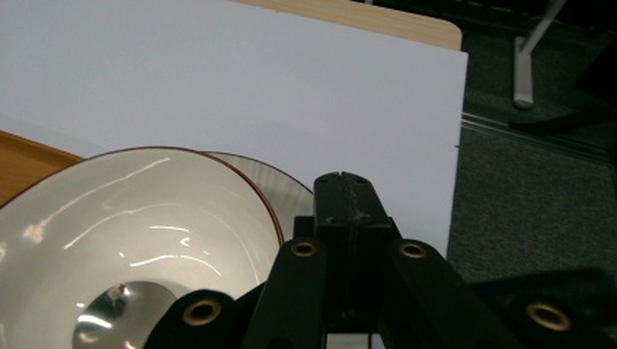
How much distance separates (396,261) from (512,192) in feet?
3.955

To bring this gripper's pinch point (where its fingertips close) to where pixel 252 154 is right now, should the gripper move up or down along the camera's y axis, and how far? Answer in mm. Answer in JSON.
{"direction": "up", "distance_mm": 21}

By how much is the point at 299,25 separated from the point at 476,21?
69.78 inches

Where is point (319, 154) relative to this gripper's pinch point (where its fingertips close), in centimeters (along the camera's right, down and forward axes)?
(0.0, -2.1, 12.0)

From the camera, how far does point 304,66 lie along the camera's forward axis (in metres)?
0.290

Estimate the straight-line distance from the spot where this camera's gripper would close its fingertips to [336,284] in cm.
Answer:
3.9

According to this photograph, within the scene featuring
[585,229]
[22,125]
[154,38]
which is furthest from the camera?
[585,229]

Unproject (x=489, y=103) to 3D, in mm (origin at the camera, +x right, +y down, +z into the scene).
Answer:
(763, -296, 1321)

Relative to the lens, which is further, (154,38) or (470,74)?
(470,74)

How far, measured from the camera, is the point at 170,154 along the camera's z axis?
5.39 inches

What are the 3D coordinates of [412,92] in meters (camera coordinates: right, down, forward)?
(0.091, -0.072, 0.275)

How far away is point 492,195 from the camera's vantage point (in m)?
1.057

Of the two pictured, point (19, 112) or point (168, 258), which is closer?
point (168, 258)

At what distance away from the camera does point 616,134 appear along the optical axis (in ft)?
4.031

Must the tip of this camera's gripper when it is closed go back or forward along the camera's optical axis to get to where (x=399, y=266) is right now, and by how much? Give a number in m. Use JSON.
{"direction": "back", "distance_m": 0.046}

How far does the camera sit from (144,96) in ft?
0.859

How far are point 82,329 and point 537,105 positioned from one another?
1637 mm

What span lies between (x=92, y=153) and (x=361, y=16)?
1.050ft

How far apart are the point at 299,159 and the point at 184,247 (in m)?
0.107

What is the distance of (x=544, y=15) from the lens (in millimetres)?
1381

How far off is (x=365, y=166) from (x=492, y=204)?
3.258 ft

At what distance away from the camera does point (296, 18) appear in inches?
13.32

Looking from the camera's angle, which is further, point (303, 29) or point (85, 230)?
point (303, 29)

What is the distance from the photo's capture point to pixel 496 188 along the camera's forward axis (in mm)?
1076

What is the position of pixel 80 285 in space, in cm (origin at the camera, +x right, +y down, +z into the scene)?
(-9.8, 4.8, 13.5)

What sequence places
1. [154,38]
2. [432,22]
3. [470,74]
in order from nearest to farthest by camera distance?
[154,38], [432,22], [470,74]

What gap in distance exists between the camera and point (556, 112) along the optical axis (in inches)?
51.32
